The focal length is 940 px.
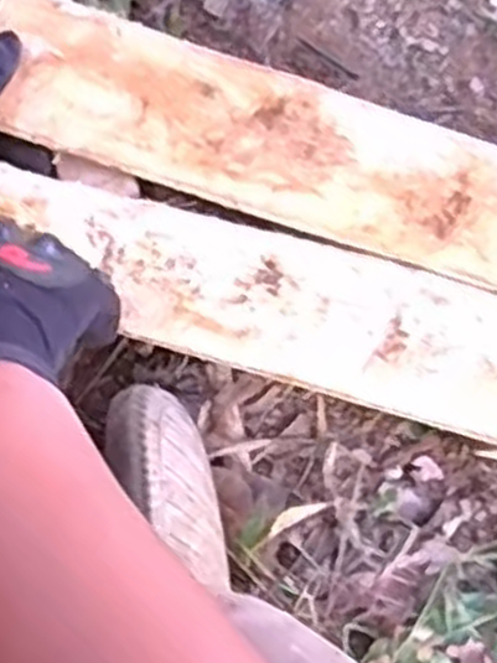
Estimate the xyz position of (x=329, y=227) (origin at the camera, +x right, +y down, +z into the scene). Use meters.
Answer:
(0.045, -0.059, 0.552)

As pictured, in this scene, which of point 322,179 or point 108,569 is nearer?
point 108,569

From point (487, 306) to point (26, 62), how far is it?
0.30m

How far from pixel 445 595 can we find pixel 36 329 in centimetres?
36.2

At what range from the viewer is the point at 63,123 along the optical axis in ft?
1.72

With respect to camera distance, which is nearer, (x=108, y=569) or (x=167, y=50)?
(x=108, y=569)

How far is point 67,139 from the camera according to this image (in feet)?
1.72

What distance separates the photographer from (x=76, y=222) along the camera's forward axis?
0.50 m

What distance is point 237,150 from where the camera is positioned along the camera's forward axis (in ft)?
1.78

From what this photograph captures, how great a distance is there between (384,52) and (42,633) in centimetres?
49.0

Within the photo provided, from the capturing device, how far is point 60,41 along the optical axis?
0.53 metres

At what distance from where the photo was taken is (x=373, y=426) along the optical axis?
58.9 centimetres

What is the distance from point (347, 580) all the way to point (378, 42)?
1.149ft

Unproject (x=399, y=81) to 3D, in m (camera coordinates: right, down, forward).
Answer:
(0.098, -0.164, 0.642)

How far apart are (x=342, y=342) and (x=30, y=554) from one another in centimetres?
28.8

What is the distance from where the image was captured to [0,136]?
0.52 meters

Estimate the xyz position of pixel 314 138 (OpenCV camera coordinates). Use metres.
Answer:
(0.037, -0.111, 0.555)

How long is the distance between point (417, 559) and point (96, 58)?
0.36m

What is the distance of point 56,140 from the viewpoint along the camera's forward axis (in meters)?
0.52

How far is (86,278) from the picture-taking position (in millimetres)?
370

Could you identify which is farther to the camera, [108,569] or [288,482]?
[288,482]
